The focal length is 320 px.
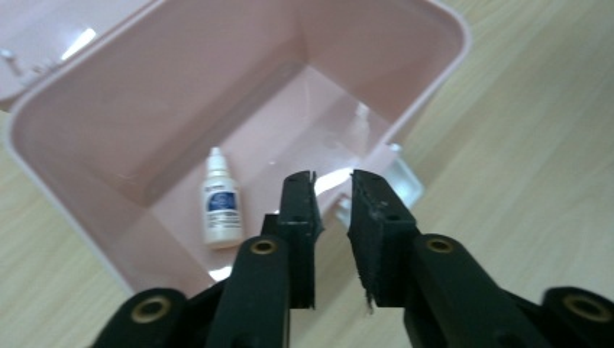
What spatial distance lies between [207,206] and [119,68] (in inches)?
4.27

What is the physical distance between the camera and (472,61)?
1.038ft

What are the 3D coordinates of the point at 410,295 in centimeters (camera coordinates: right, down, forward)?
(2.5, 2.9, 7.6)

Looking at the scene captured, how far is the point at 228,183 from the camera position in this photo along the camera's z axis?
0.249 m

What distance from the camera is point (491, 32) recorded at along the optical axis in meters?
0.328

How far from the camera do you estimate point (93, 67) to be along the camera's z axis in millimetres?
178

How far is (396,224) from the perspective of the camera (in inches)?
2.98

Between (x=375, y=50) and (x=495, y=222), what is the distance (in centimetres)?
17.4

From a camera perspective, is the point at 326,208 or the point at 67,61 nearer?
the point at 326,208

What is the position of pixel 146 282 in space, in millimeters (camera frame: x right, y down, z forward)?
(-76, 51, 148)

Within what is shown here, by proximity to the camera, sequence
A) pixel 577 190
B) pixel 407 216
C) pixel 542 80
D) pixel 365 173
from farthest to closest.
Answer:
pixel 542 80 → pixel 577 190 → pixel 365 173 → pixel 407 216

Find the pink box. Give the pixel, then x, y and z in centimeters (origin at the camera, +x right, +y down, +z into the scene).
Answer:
(436, 44), at (7.9, -8.0, 19.2)

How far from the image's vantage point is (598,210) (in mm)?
265

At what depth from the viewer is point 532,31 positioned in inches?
12.95

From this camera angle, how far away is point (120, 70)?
19.2 centimetres

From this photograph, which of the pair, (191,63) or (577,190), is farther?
(577,190)

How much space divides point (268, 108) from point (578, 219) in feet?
0.939

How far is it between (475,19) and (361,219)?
0.343m
